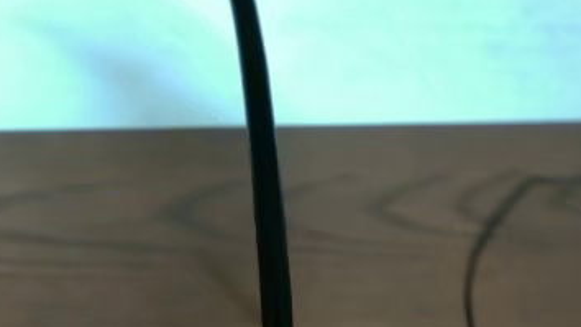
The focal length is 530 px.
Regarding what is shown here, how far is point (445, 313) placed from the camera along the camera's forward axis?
0.485 m

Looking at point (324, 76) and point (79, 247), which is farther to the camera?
point (324, 76)

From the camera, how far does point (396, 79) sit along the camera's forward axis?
21.02 inches

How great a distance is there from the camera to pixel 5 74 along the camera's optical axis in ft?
1.562

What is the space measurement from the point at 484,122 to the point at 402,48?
0.177 metres

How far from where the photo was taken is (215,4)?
0.434 metres

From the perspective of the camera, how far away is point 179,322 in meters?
0.454

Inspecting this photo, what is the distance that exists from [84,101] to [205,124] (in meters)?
0.123

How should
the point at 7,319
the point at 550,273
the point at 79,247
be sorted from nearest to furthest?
the point at 7,319, the point at 79,247, the point at 550,273

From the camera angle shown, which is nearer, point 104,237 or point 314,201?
point 104,237

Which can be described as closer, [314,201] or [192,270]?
[192,270]

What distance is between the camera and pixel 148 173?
53.2 cm

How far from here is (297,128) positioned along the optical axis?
22.94 inches

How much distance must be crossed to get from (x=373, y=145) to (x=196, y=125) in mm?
191

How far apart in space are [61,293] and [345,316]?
9.86 inches

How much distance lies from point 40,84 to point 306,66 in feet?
0.813

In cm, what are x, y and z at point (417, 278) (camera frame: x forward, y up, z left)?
(50.0, -10.8, -11.9)

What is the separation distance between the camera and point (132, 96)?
1.697ft

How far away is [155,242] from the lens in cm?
49.2

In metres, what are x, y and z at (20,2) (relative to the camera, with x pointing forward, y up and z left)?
(0.414, 0.125, 0.210)

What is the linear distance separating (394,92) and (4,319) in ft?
1.375

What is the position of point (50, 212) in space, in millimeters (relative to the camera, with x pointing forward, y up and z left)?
(498, -47, 228)

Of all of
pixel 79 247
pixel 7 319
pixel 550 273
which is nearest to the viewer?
pixel 7 319
